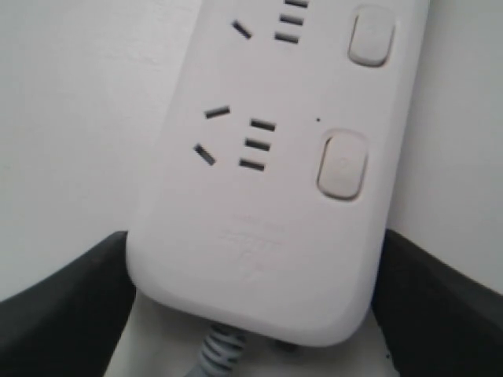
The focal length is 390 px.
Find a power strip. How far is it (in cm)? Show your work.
Position in the image: (257, 232)
Edge pixels: (162, 132), (394, 178)
Size in the image = √((394 - 162)² + (178 - 132)²) = 237 px
Physical size ≈ 6.9 cm
Depth = focal length · physical size / size in the image = 390 · 6.9 / 237 = 11.4 cm
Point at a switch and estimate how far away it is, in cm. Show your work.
Position in the image: (374, 23)
Edge pixels: (354, 32), (391, 40)
Size in the image = √((391 - 354)² + (40 - 32)²) = 38 px
Physical size ≈ 1.2 cm
Depth = focal length · physical size / size in the image = 390 · 1.2 / 38 = 12.3 cm
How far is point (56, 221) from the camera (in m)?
0.138
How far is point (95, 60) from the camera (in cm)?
15.1
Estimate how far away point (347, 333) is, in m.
0.101
